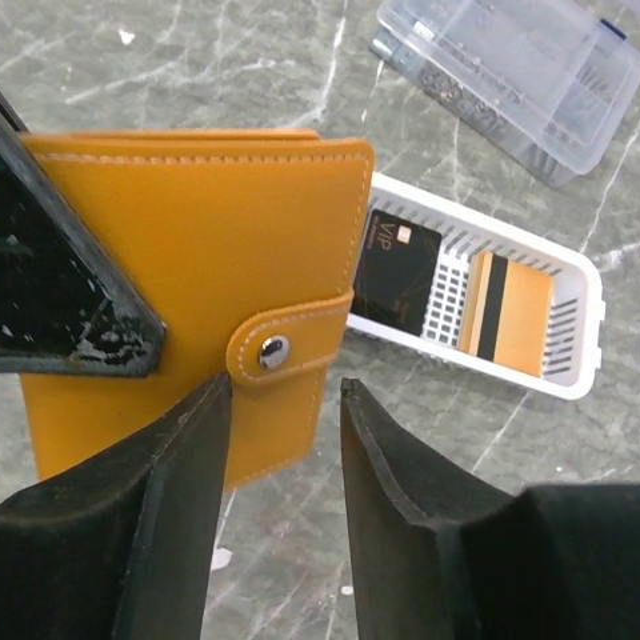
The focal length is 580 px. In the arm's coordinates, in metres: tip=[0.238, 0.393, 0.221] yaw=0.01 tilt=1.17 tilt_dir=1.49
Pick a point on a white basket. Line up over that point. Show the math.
White basket: pixel (474, 234)
Where the gripper would land: (279, 390)
Error right in the picture: about 0.167 m
Error up in the picture: about 0.145 m
Picture right, in the arm's axes = (cos(yaw), sin(yaw)) = (cos(0.01), sin(0.01)) = (1.000, 0.010)
Picture up, in the arm's axes = (-sin(yaw), cos(yaw)) = (-0.010, 1.000)
Move = error right * picture right + error up * picture up = 0.167 * (1.000, 0.010) + 0.145 * (-0.010, 1.000) = (0.166, 0.147) m
New position = tip + move = (0.238, 0.393) + (0.166, 0.147) = (0.404, 0.540) m
Length of the move = sqrt(0.166^2 + 0.147^2) = 0.222 m
Lined up to begin with (within 0.02 m)? 0.222 >= 0.02, so no
